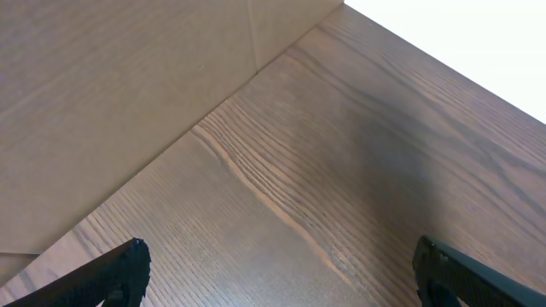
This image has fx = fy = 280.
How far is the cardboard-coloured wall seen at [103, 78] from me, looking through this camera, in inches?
I'd say 10 in.
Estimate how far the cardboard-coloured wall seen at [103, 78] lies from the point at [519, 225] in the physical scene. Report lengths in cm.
That's roughly 49 cm.
